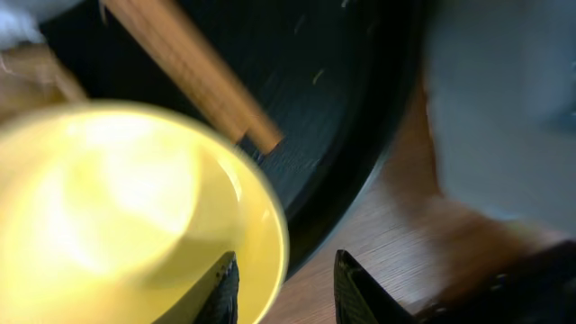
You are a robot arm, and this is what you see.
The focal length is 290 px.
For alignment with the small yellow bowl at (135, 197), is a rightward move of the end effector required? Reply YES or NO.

NO

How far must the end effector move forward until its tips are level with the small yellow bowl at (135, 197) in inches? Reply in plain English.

That'd be 2.1 inches.

